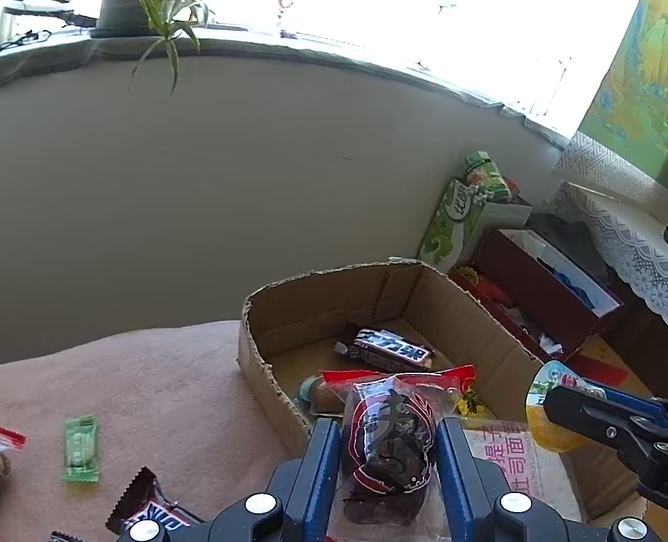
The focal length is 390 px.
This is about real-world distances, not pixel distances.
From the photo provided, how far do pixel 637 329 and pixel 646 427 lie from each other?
4.422 ft

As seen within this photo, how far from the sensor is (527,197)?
99.2 centimetres

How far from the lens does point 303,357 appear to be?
284mm

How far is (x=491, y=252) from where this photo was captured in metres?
0.802

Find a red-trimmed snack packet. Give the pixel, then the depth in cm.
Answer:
(390, 453), 9.9 cm

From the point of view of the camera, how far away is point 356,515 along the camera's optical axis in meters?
0.098

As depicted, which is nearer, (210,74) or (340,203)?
(210,74)

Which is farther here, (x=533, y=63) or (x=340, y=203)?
(x=533, y=63)

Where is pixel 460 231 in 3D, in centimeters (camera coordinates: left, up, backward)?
(-27.2, 9.0, -82.6)

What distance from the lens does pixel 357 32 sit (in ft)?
4.136

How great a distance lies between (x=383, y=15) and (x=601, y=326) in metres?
1.290

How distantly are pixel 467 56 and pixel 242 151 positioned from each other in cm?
136.7

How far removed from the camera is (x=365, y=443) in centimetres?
10.2

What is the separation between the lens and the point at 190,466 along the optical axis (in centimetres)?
19.7

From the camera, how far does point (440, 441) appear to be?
10.0 centimetres

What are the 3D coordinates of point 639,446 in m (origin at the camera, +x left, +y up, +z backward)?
(-0.104, -0.058, -0.094)

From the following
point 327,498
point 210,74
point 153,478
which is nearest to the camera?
point 327,498

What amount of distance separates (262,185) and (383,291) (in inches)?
16.44
